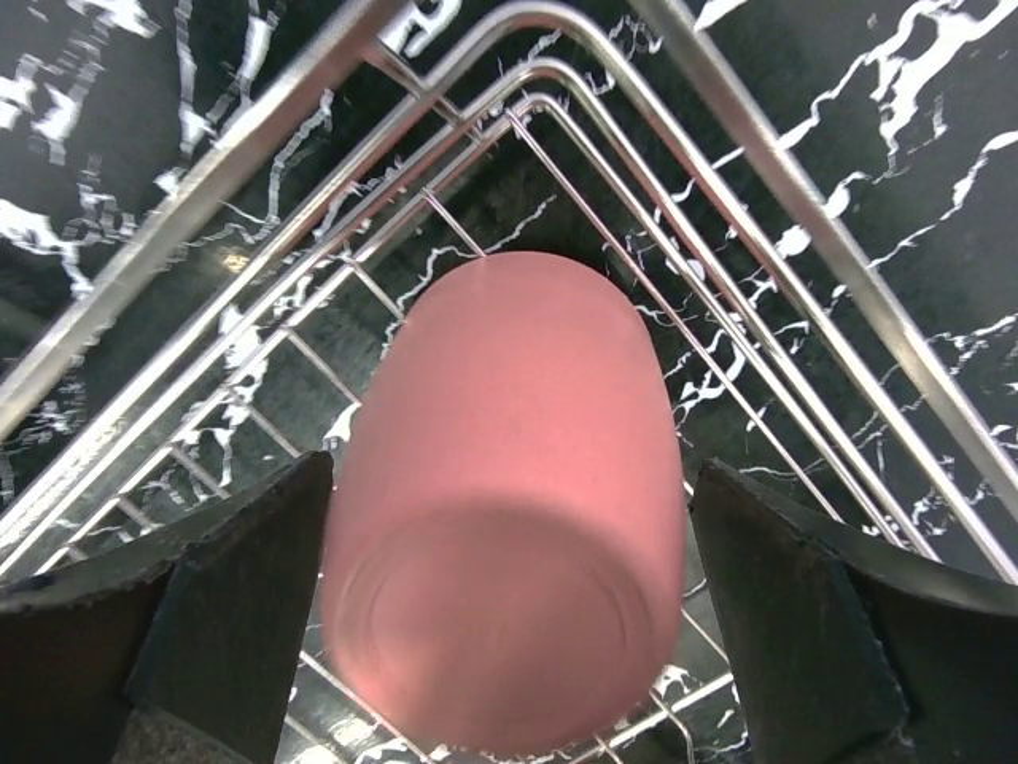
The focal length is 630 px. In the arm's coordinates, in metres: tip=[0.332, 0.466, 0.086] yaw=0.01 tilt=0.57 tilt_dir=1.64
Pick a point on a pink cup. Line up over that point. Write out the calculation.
Pink cup: pixel (508, 607)
Going straight down, the gripper lands at: (507, 469)
Offset right in the picture ≈ 0.004 m
Offset up in the picture ≈ 0.008 m, after correcting for the viewing angle (in raw pixels, the point is below the landing spot)
Picture right, in the arm's axes = (cos(yaw), sin(yaw)) = (cos(0.01), sin(0.01)) = (1.000, 0.010)
Picture up, in the arm's axes = (-sin(yaw), cos(yaw)) = (-0.010, 1.000)
Move = offset right × picture right + offset up × picture up = 0.004 × (1.000, 0.010) + 0.008 × (-0.010, 1.000) = (0.004, 0.008) m
New position = tip + move = (0.332, 0.466) + (0.004, 0.008) = (0.336, 0.474) m
Distance to move = √(0.004² + 0.008²) = 0.009 m
Lined up to begin with (within 0.02 m)? 0.009 < 0.02, so yes
